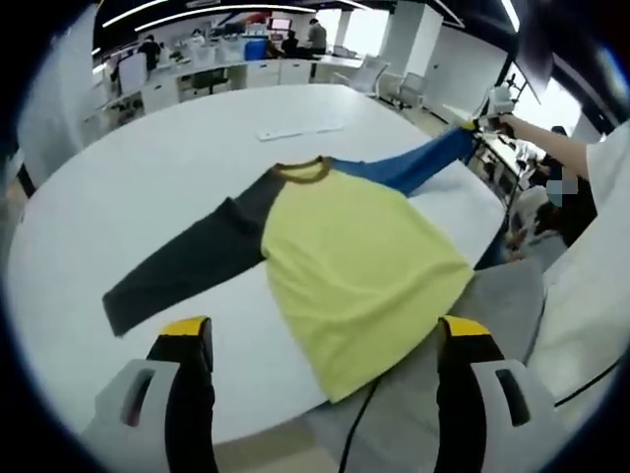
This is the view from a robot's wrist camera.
Looking at this photo, what's the depth of the point at (364, 126)?
69.5 centimetres

how far between the point at (329, 205) and the point at (427, 117)
467.4 centimetres

Give me the range from the camera to the point at (283, 334).
25.2 centimetres

Tell me: the point at (455, 208) or the point at (427, 117), which is nearer the camera?
The point at (455, 208)

Assess if the point at (398, 210) is at a larger distance from the camera than the point at (402, 395). True or false?
True

